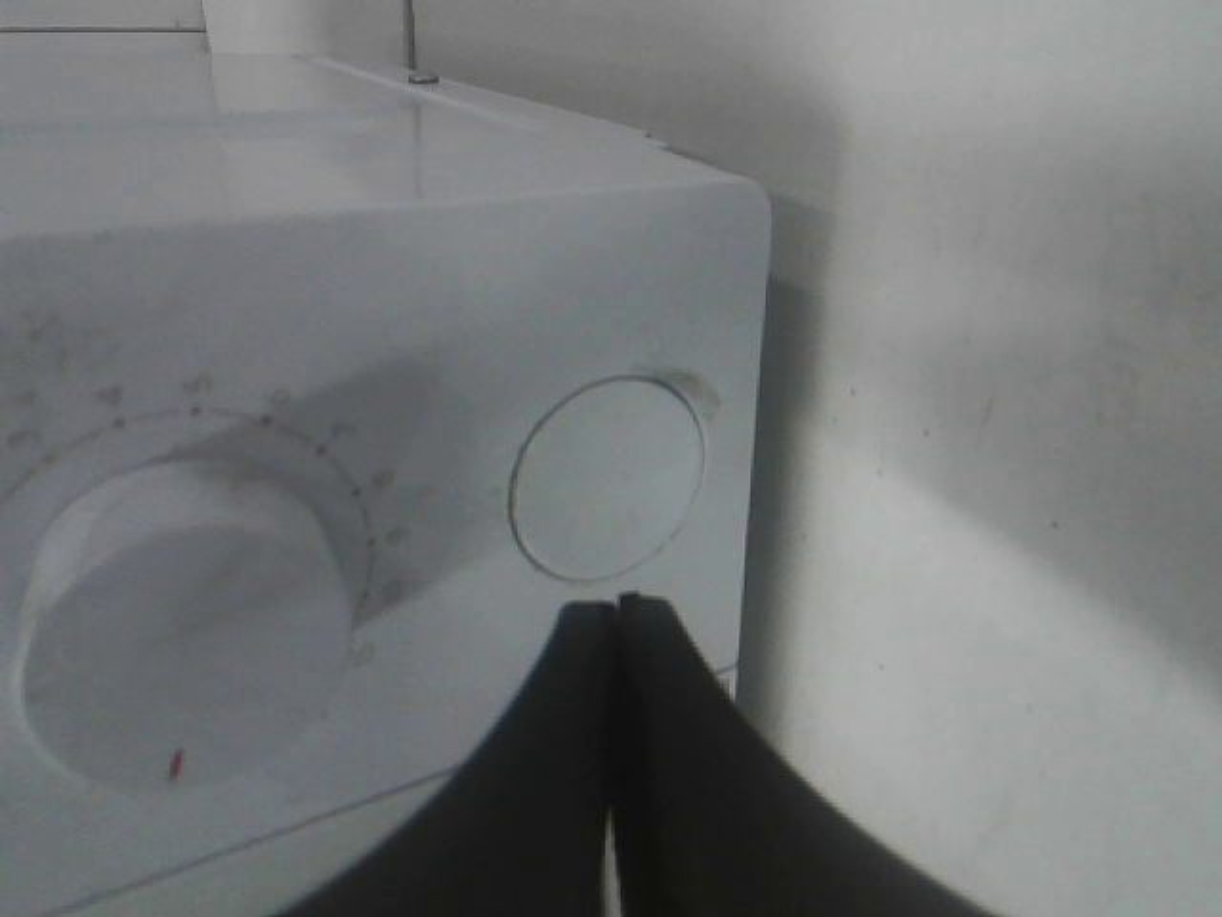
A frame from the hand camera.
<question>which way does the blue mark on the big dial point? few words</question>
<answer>No blue mark, it's red</answer>
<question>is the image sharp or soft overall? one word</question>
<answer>Soft</answer>
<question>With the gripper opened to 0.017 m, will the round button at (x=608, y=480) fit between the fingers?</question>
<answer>no</answer>
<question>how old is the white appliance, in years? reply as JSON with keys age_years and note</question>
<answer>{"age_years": null, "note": "can't tell age from the photo"}</answer>
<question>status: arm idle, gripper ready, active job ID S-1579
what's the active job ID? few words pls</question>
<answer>Job ID S-1579</answer>
